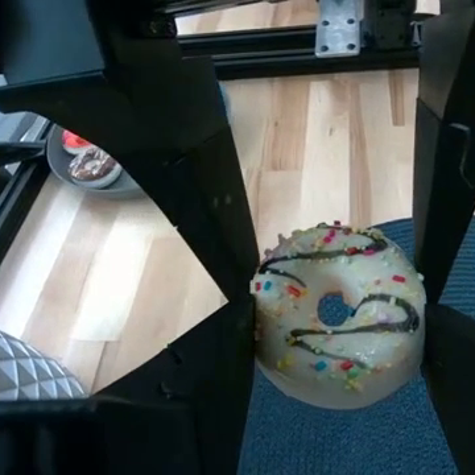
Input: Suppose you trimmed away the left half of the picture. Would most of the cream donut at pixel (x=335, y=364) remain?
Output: yes
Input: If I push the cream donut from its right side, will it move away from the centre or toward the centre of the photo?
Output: toward the centre
